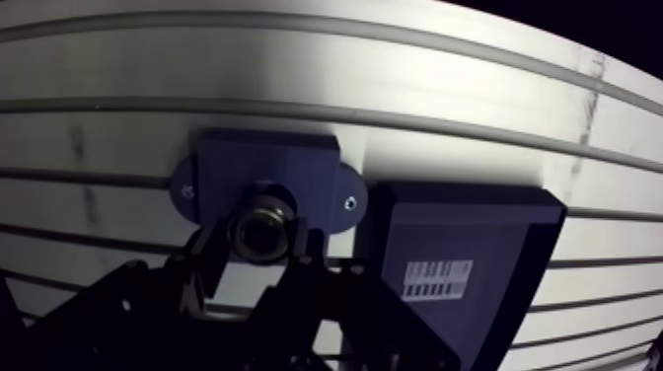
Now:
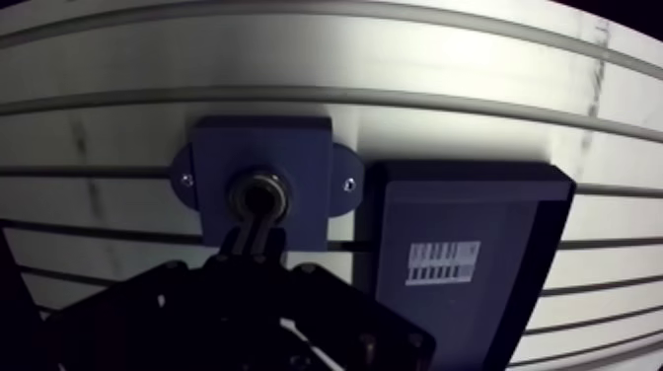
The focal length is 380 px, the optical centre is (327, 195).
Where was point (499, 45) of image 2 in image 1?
[502, 74]
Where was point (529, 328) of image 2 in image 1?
[516, 342]
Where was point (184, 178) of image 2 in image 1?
[185, 190]
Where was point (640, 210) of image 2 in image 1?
[623, 232]
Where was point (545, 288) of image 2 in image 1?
[533, 304]
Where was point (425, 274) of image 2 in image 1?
[419, 291]
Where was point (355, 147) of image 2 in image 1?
[360, 167]
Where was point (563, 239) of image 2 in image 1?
[552, 259]
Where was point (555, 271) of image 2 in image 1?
[543, 289]
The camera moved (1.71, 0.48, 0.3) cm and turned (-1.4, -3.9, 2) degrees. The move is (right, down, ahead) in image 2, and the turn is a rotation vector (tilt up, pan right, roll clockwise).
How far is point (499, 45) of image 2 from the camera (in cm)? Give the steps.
Match in image 1: (502, 74)
Lens distortion: too large to triangulate
Depth ~ 19.1 cm
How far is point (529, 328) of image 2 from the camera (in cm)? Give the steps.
Match in image 1: (516, 342)
Lens distortion: too large to triangulate
Depth ~ 29.9 cm
